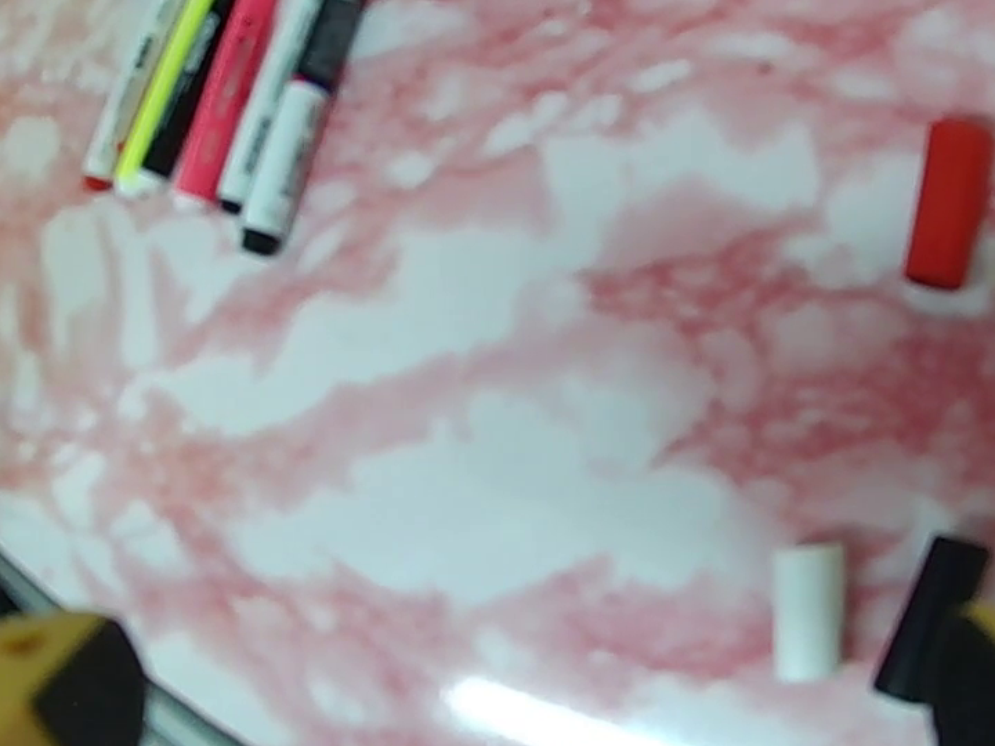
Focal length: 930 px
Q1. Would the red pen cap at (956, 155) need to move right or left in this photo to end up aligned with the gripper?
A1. left

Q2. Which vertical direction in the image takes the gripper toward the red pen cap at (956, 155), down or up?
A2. up

